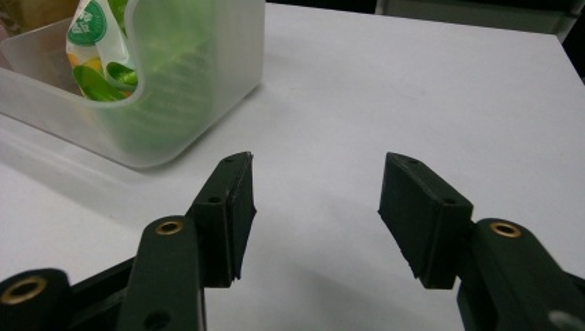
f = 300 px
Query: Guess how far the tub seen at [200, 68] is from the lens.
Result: 0.162 metres
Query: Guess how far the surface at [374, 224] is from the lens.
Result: 0.148 metres
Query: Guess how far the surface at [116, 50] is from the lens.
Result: 0.142 metres
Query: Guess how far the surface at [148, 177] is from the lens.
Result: 0.171 metres
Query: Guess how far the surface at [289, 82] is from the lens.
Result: 0.248 metres
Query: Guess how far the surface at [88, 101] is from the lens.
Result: 0.135 metres
